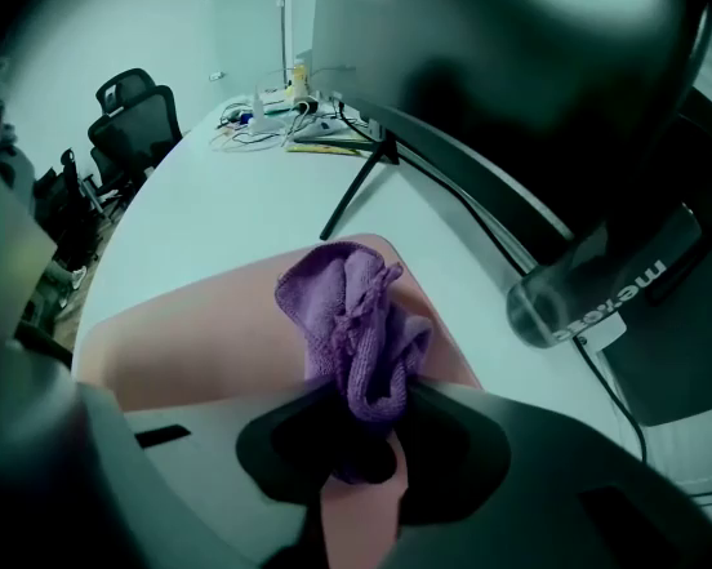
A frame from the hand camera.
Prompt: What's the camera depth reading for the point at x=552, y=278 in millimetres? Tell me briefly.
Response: Approximately 105mm.

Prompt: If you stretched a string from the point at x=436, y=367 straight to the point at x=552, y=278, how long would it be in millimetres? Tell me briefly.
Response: Roughly 115mm.

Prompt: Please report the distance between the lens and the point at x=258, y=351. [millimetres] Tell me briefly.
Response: About 140mm.

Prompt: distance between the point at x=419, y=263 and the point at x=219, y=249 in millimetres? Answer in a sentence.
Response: The distance is about 217mm.

